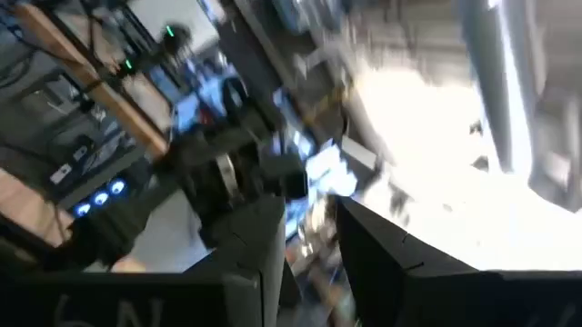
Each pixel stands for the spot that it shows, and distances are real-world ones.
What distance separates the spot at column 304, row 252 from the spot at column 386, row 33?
Roughly 2.94 metres in a straight line.
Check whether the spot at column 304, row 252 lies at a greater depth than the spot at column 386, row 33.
yes
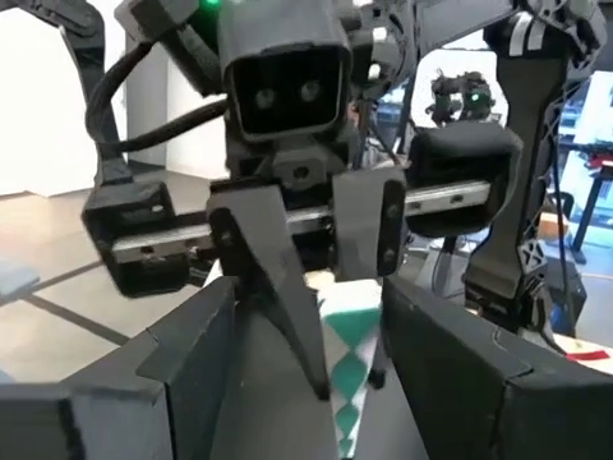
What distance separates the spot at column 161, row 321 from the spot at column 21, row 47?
Roughly 4.36 metres in a straight line.
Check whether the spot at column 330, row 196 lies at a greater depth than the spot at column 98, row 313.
no
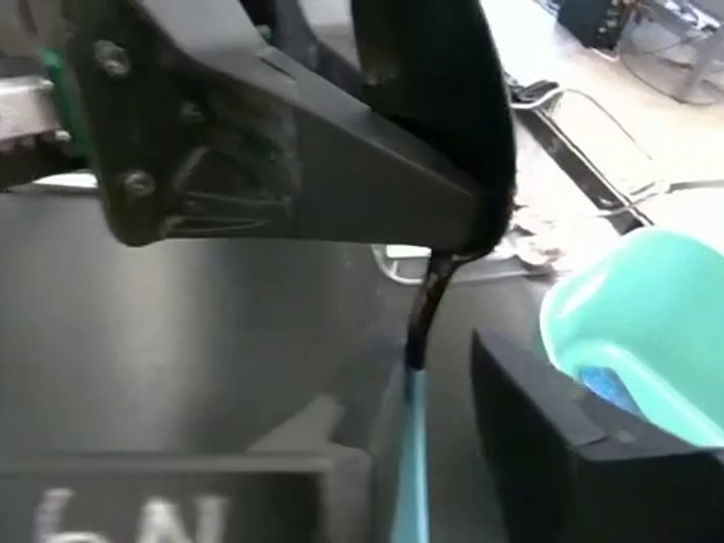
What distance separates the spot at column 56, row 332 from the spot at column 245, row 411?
Roughly 0.14 metres in a straight line.
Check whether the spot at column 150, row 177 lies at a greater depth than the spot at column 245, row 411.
no
